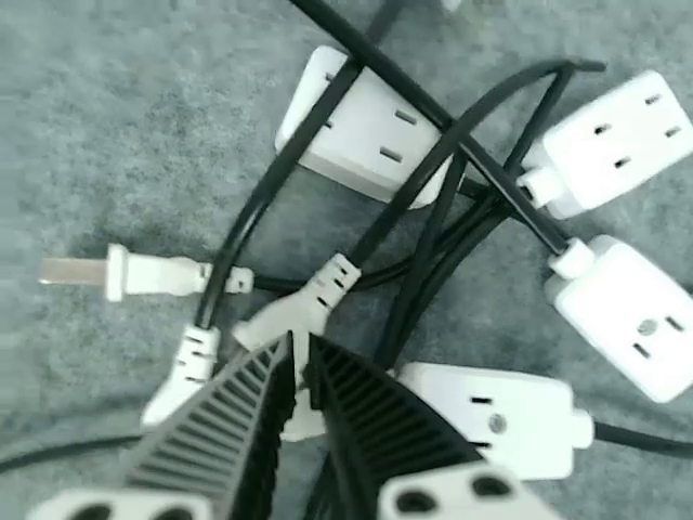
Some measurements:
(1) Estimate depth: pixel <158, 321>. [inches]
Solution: 5.7 in
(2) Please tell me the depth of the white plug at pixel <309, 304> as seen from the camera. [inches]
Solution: 5.6 in
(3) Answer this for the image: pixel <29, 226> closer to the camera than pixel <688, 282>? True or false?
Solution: true
